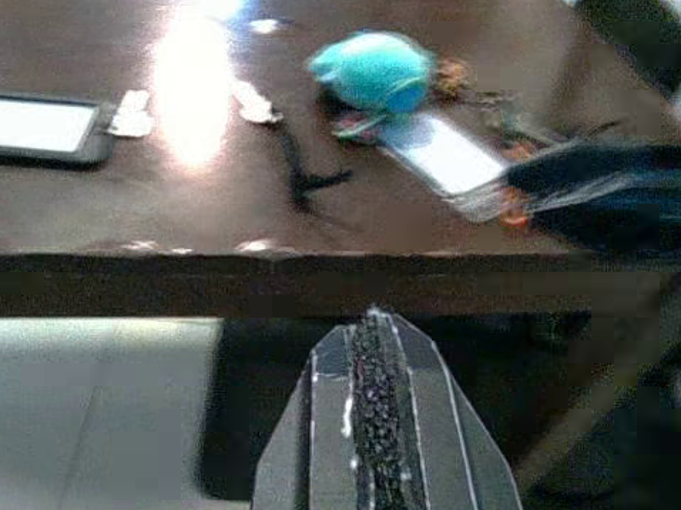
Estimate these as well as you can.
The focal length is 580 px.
Q1. What's the teal plush toy seen at (378, 71)'s width (cm)?
A1. 5.5 cm

Q2. Okay, and how long is the teal plush toy seen at (378, 71) (cm)?
A2. 8.3 cm

